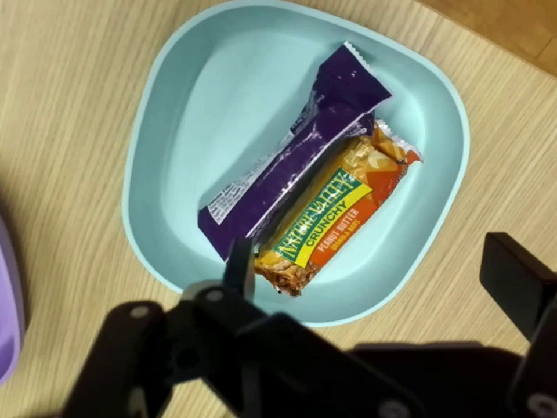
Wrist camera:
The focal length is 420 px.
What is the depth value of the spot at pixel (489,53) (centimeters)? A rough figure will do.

25

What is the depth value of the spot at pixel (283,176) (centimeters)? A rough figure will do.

23

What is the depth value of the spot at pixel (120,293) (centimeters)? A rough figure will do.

31

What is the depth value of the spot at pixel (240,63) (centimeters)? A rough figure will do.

24

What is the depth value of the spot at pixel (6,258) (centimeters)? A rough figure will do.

26

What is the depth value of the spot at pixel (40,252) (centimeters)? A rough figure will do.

29

